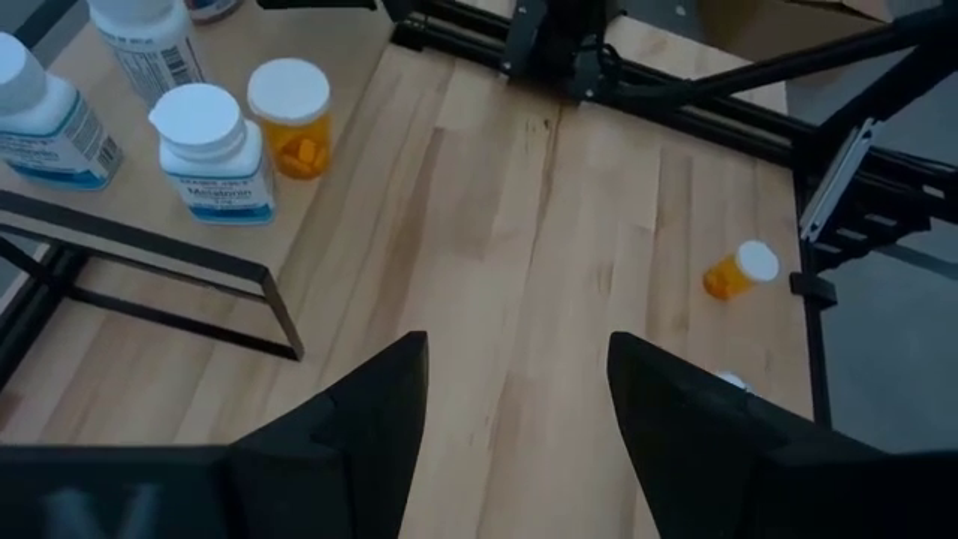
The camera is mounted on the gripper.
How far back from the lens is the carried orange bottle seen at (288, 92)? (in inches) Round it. approx. 11 inches
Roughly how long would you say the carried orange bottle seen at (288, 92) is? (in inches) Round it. approx. 3 inches
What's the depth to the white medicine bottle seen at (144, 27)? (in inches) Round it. approx. 11 inches
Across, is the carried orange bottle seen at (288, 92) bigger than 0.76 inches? yes
